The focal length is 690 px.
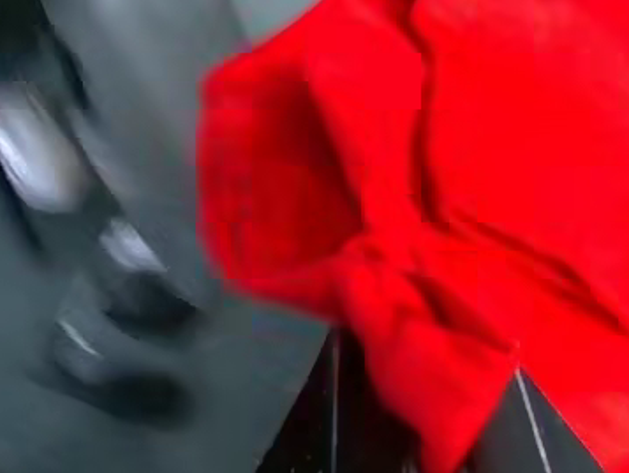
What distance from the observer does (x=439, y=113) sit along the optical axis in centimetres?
10.0

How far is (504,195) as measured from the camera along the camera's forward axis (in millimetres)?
105

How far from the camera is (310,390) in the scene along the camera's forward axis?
69mm

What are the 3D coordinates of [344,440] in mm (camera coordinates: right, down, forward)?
(3, 19, 63)

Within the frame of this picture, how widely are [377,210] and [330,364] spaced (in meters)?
0.02

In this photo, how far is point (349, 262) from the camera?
74 millimetres

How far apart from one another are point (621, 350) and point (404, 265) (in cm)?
5.9

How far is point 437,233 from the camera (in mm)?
94

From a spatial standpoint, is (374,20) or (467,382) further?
(374,20)

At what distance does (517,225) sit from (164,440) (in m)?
0.75

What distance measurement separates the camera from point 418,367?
66mm

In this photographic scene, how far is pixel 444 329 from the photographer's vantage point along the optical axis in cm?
6.9

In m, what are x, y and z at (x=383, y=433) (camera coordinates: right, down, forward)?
(0.006, 0.018, 0.064)

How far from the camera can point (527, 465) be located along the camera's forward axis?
0.204 feet
